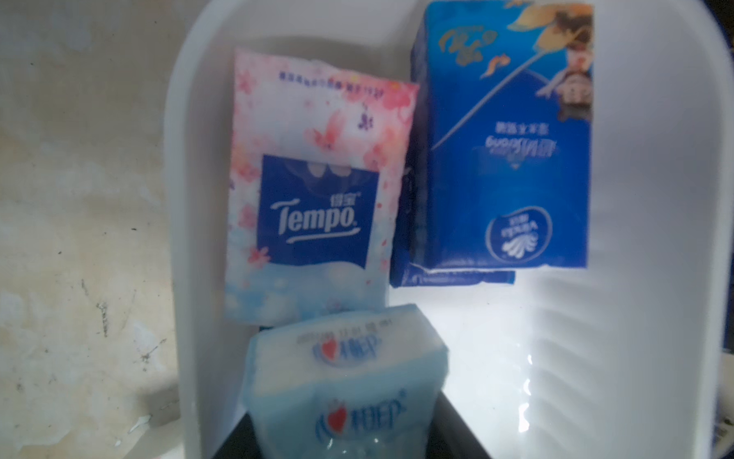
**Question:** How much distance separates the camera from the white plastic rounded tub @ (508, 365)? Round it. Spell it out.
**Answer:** fifteen centimetres

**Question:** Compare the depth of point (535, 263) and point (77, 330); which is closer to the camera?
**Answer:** point (535, 263)

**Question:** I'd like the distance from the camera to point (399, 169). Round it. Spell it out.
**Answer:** eight centimetres

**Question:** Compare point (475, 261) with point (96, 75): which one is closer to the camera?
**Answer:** point (475, 261)

